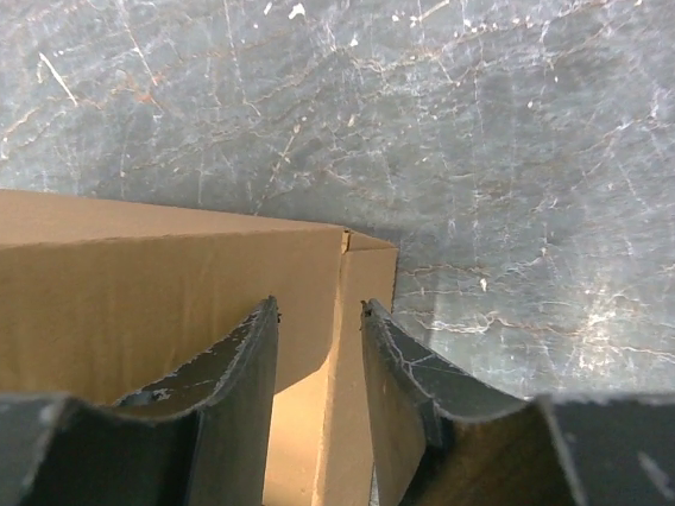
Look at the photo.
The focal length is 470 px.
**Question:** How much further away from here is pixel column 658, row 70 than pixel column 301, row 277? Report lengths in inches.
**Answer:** around 1.6 inches

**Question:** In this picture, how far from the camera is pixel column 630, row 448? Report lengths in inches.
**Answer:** around 1.3 inches

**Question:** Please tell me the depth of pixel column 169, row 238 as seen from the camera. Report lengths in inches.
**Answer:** around 4.3 inches

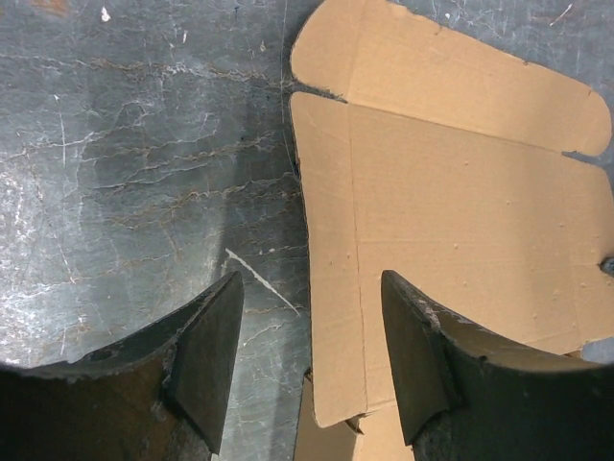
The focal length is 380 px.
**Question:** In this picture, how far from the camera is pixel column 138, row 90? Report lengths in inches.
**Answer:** around 6.7 inches

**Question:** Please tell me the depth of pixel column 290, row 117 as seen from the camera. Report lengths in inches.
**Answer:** around 8.3 inches

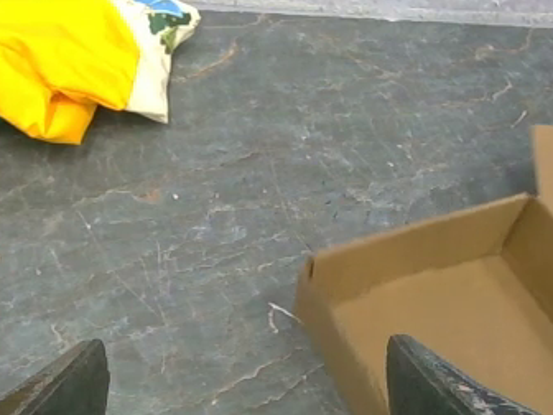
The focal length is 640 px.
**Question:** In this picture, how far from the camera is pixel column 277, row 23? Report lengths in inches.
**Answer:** around 27.2 inches

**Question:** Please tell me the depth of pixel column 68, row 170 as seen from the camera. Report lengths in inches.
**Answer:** around 20.4 inches

